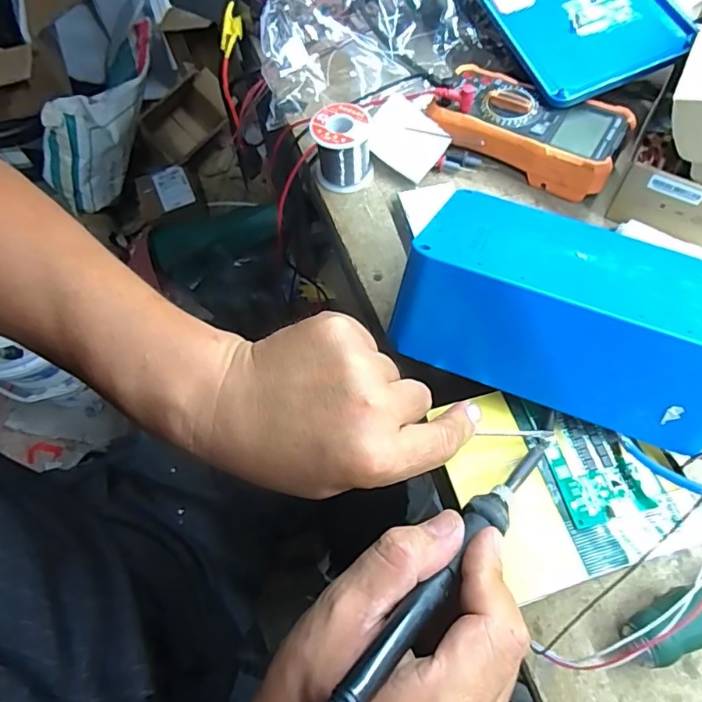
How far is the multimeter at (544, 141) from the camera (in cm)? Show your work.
Endpoints: (433, 100), (610, 174)
Physical size ≈ 17.7 cm
Size in pixels = √((610 − 433)² + (174 − 100)²) = 192 px
Focal length ≈ 520 px
Distance from the camera = focal length × physical size ÷ size in pixels = 520 × 17.7 ÷ 192 = 47.9 cm
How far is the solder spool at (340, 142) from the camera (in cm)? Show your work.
Endpoints: (340, 102), (340, 192)
Physical size ≈ 8.2 cm
Size in pixels = 192 − 102 = 90 px
Distance from the camera = focal length × physical size ÷ size in pixels = 520 × 8.2 ÷ 90 = 47.4 cm
